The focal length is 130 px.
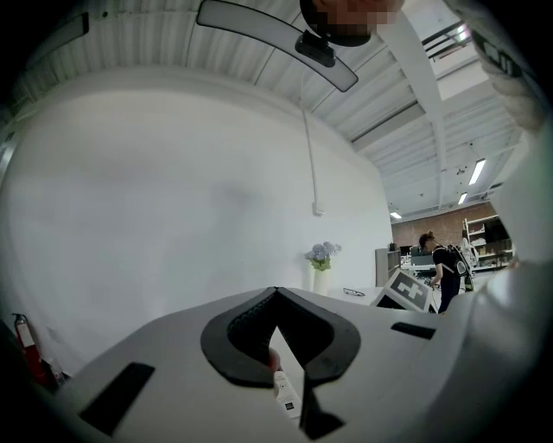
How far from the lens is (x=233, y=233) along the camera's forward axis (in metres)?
0.61

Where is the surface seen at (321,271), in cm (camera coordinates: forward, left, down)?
(63.7, -23.7, 25.3)

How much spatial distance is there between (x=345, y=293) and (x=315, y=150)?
3.973ft

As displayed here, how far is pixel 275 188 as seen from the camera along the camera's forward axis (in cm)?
78.7

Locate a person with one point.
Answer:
(442, 264)

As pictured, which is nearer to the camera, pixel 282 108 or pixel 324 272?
pixel 324 272

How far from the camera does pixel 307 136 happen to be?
109.5 centimetres

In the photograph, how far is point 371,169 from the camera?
1916 mm

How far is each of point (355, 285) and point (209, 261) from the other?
1.22 metres

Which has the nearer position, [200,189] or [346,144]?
[200,189]

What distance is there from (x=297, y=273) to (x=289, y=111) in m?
1.47

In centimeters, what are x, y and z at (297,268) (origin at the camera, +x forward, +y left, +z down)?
(75.5, -12.7, 27.7)

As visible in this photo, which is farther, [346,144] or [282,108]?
[346,144]

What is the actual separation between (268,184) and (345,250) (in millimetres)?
830

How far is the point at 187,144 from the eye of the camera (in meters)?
0.57

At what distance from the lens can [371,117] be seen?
3.875 feet

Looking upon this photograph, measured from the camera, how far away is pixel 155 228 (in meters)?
0.44

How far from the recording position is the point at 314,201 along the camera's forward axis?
0.94 m
